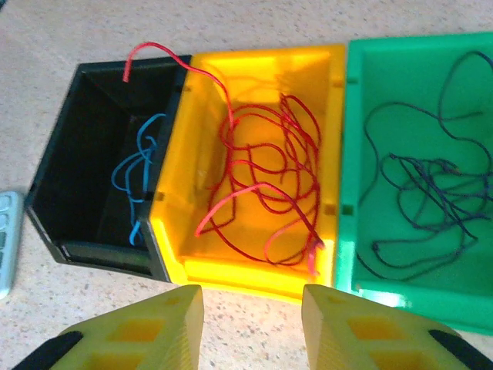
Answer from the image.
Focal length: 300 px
[request] In the picture, is moving to the black bin at pixel (x=85, y=123) from the centre a move away from or towards the left edge?
[reply] Towards.
[request] In standard image coordinates, is the x value of the green bin at pixel (x=385, y=69) less than half the image width?
[reply] No.
